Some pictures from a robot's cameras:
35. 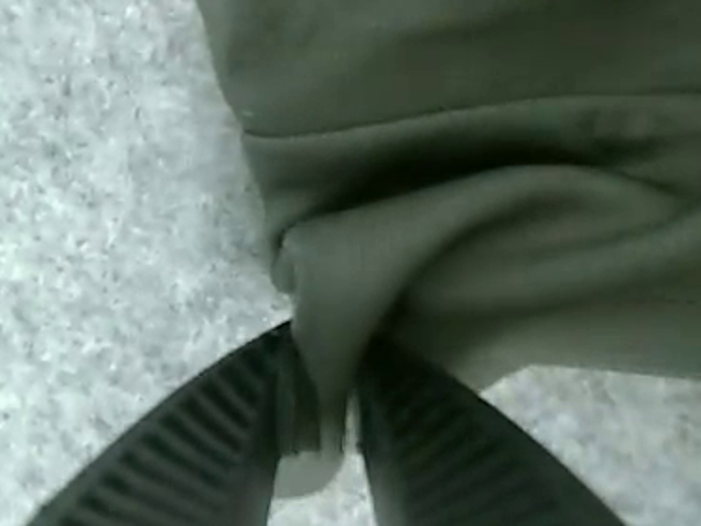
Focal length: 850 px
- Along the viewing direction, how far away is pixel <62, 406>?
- I'd say 5.8 in.
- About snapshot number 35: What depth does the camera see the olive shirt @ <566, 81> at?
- Maybe 4.6 in.
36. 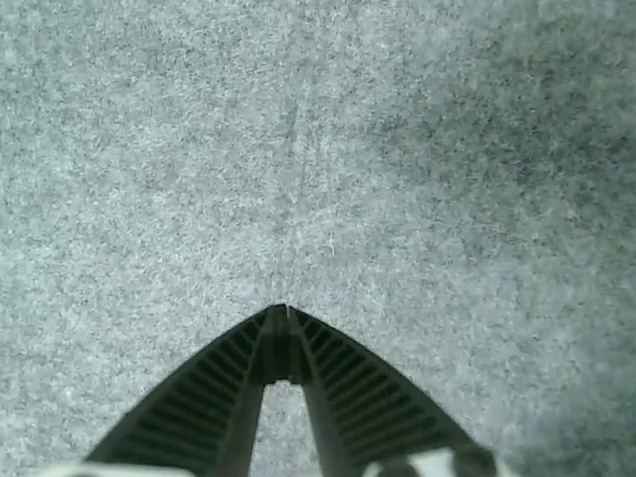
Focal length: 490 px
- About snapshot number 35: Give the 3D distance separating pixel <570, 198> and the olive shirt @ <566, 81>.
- Straight line: 0.7 in.
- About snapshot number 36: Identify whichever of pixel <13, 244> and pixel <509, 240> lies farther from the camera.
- Pixel <13, 244> is farther.
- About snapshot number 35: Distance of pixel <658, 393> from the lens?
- Maybe 5.3 in.
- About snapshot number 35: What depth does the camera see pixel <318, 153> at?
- The camera is 4.7 in from pixel <318, 153>.
